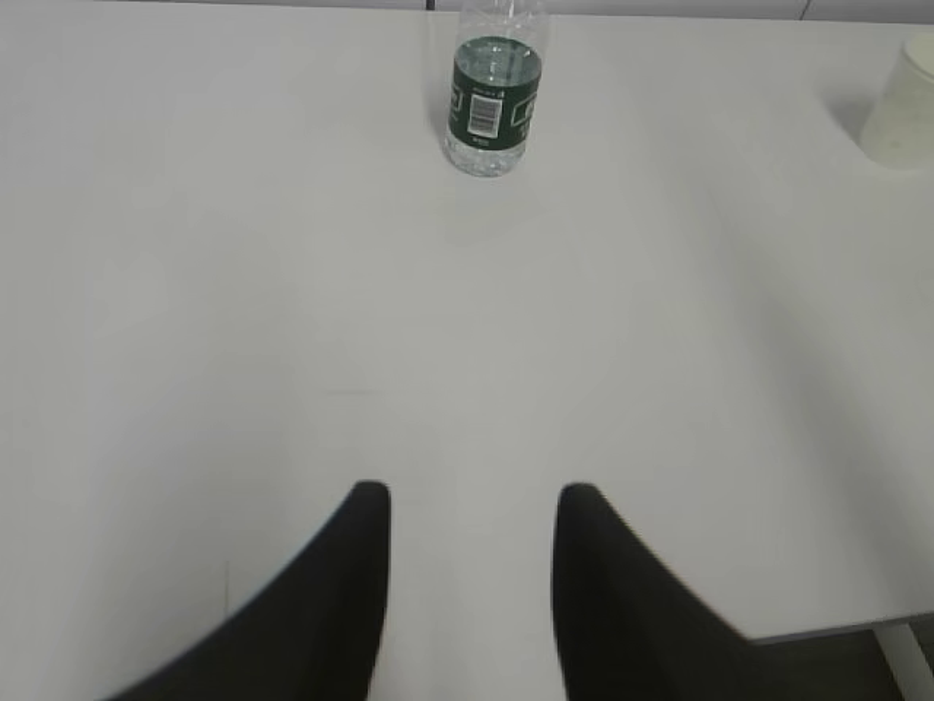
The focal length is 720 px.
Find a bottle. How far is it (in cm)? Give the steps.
Position in the image: (504, 32)
Opposite edges: (452, 79), (536, 91)
Span in the image = sqrt((536 - 452)^2 + (91 - 79)^2) = 85 px
Real span: about 5.8 cm
Distance = focal length * real span / span in the image = 720 * 5.8 / 85 = 49.1 cm
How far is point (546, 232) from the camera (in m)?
0.51
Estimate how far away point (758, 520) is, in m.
0.39
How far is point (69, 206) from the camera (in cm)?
49.6
